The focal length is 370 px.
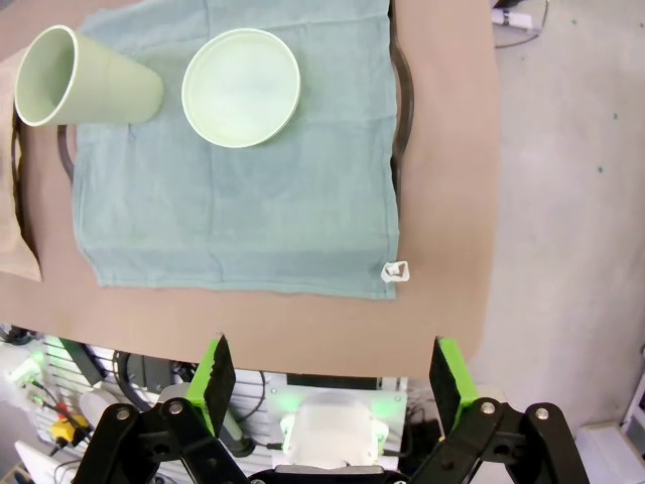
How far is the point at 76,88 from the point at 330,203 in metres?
0.26

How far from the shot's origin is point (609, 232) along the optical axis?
3.871 feet

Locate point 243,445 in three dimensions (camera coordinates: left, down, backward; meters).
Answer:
(0.147, 0.361, -0.596)

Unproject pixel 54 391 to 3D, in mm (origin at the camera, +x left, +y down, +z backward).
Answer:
(677, 361, -696)

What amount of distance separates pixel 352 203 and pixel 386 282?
9.4cm

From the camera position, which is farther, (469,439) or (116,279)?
(116,279)

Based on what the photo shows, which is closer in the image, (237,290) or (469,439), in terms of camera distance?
(469,439)

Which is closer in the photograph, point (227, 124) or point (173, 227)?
point (227, 124)

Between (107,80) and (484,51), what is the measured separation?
369 millimetres

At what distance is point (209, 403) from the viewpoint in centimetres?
10.3

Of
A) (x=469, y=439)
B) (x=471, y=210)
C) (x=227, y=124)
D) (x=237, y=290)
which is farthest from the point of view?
(x=237, y=290)

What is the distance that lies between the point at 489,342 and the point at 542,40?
1.22 m

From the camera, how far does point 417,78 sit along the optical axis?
336 millimetres

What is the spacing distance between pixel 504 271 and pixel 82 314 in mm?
1339

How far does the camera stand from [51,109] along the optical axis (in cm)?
26.6

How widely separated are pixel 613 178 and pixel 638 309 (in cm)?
63.5

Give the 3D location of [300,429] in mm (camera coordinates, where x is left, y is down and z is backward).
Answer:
(37, 289, -540)

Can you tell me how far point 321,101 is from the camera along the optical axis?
34.6 centimetres

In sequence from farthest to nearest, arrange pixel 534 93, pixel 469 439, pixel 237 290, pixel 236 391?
1. pixel 534 93
2. pixel 236 391
3. pixel 237 290
4. pixel 469 439

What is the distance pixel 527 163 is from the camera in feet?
3.89

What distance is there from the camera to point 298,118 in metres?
0.35

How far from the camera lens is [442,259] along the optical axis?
1.233ft

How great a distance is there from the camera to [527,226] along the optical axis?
1236mm
